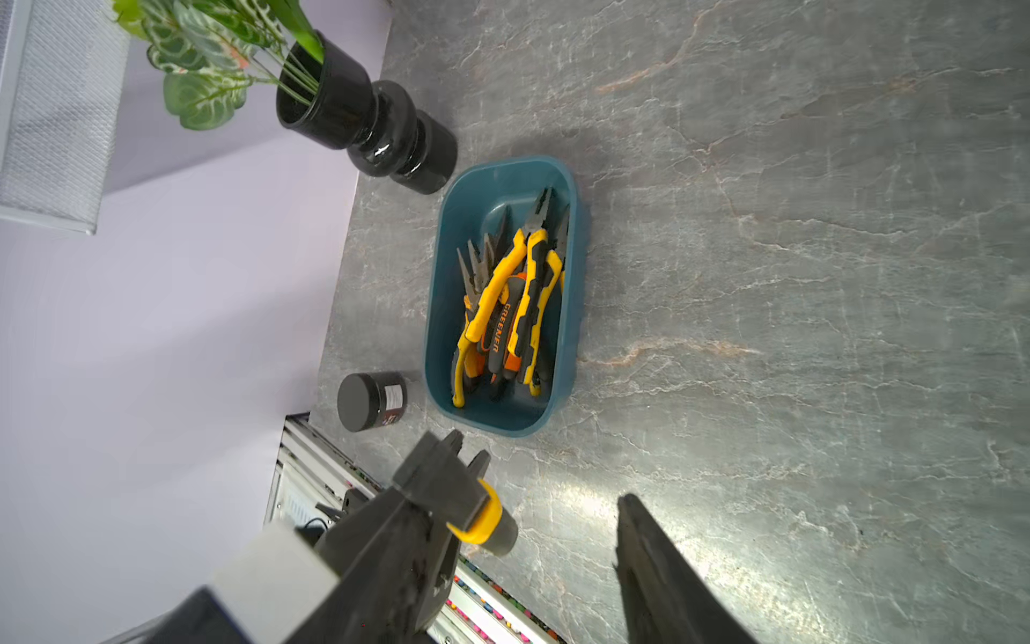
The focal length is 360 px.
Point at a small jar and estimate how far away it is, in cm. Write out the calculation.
Position in the image: (373, 394)
Edges: (337, 403), (407, 400)
Apparent span = √((407 - 337)² + (403 - 400)²) = 70 px
Actual span ≈ 8.6 cm
Depth = focal length × actual span / apparent span = 360 × 8.6 / 70 = 44.2 cm
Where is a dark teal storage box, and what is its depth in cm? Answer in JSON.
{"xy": [491, 186], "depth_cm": 39.4}
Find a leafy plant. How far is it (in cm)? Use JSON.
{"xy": [209, 38], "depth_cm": 31.0}
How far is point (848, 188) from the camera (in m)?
0.266
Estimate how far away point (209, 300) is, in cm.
53.2
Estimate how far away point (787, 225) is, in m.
0.284
